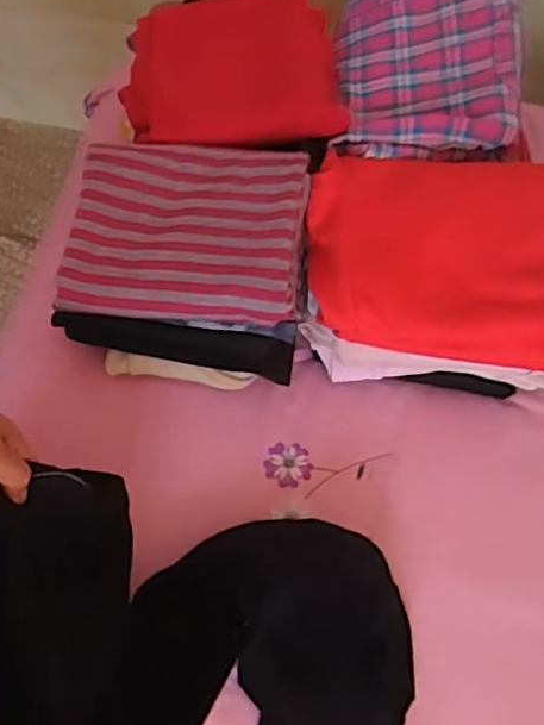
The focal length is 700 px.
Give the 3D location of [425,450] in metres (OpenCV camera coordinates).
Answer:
(0.148, 0.085, 0.694)

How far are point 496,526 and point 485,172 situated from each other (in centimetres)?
32.4

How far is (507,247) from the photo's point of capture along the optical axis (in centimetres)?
62.1

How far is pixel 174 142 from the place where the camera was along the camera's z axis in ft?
2.134

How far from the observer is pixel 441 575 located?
638mm

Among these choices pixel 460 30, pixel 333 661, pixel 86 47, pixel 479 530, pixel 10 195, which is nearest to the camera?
pixel 333 661

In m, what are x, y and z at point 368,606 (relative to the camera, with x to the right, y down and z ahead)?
(0.079, 0.202, 0.589)

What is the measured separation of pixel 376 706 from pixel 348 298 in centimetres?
33.7

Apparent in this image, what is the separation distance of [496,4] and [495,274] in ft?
0.996

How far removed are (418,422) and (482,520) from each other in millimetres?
109

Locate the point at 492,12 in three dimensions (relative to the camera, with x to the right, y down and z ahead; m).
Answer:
(0.220, -0.352, 0.716)

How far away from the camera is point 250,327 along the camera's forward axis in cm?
63.0

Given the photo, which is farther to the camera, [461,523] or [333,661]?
[461,523]

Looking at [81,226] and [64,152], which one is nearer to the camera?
[81,226]

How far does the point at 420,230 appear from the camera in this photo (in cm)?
63.3

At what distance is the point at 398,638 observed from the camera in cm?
58.1

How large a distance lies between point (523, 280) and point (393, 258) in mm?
109

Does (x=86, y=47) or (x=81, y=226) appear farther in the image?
(x=86, y=47)

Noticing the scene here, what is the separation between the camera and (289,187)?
24.33 inches

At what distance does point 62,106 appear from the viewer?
1.399m

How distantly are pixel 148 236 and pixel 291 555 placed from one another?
1.002ft

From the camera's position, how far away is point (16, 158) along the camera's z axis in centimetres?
144.4

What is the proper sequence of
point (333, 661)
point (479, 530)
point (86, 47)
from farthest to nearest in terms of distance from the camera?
1. point (86, 47)
2. point (479, 530)
3. point (333, 661)
